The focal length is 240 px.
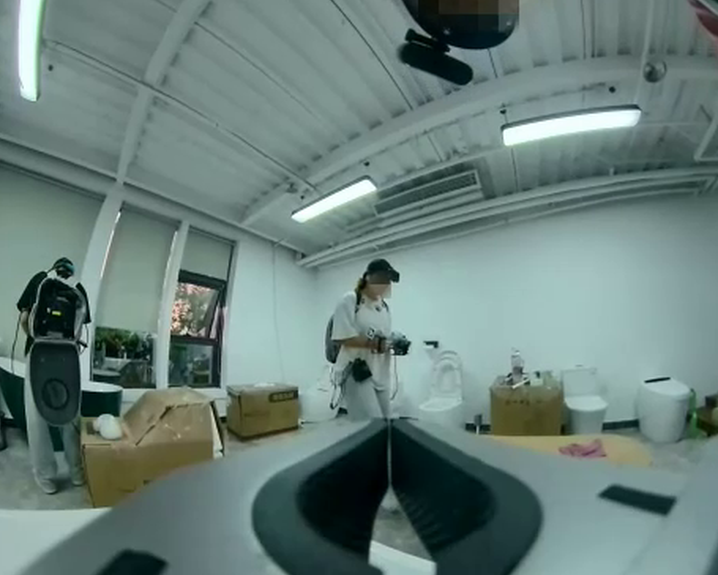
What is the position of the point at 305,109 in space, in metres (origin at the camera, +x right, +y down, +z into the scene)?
(-0.488, -1.505, 1.791)

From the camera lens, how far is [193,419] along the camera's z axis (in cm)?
115.1

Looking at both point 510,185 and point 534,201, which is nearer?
point 534,201

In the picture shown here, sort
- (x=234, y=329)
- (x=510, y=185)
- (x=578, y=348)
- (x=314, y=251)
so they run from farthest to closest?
1. (x=314, y=251)
2. (x=234, y=329)
3. (x=510, y=185)
4. (x=578, y=348)

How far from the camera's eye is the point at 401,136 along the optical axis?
1.802 m

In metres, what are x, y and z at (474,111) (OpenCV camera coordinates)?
(0.824, -1.359, 1.460)

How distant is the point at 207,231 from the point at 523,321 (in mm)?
4185

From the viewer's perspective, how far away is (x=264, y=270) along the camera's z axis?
3679 mm

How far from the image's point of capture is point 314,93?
164.9 cm

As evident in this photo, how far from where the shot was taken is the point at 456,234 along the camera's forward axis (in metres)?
2.911

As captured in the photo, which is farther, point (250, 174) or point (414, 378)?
point (414, 378)

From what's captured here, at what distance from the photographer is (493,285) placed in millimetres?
2551

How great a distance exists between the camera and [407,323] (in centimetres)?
315.1

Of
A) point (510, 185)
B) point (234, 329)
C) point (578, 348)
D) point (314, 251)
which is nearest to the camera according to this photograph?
point (578, 348)

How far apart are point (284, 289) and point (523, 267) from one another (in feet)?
11.367

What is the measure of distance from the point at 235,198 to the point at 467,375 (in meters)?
3.674

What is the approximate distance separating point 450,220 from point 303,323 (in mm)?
2821

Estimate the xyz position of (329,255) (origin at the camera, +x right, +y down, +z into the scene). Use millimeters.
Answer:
(-470, -505, 3730)

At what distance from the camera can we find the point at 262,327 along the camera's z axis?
347.8 centimetres

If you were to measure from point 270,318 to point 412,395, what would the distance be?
2.377 m

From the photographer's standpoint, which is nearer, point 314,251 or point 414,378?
point 414,378

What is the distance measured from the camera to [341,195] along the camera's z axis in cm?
244.6

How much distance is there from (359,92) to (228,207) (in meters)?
2.344
